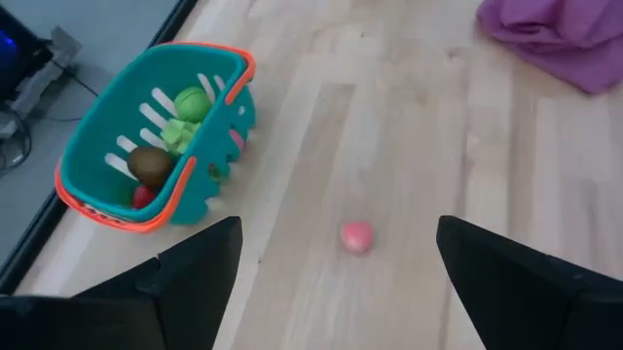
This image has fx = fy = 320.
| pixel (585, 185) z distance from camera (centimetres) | 31.0 |
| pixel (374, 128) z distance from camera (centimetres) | 38.8 |
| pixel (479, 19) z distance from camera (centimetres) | 43.1 |
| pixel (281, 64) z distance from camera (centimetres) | 47.0 |
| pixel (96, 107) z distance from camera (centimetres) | 35.6 |
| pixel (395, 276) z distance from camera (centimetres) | 30.9 |
